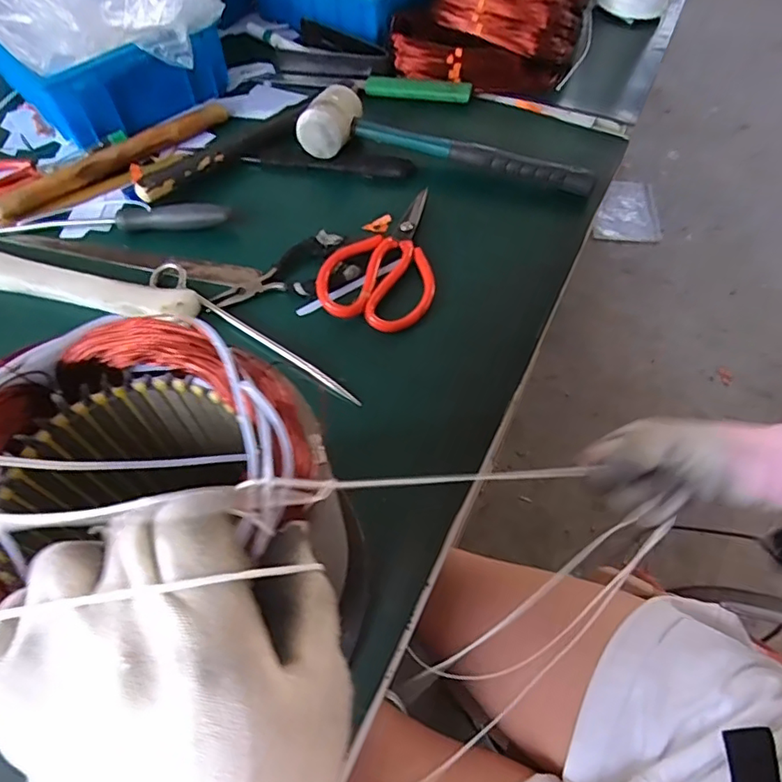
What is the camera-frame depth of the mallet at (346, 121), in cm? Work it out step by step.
Opposite edges: (296, 134), (595, 177)
Actual size parallel to the image plane ~ 29.8 cm
Size in the image = sqrt((595 - 296)**2 + (177 - 134)**2) = 302 px
Focal length ~ 550 px
Depth = focal length * actual size / size in the image = 550 * 29.8 / 302 = 54.3 cm
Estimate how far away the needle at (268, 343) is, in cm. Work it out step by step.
Opposite edges: (149, 277), (360, 402)
Actual size parallel to the image plane ~ 19.8 cm
Size in the image = sqrt((360 - 149)**2 + (402 - 277)**2) = 245 px
Depth = focal length * actual size / size in the image = 550 * 19.8 / 245 = 44.4 cm
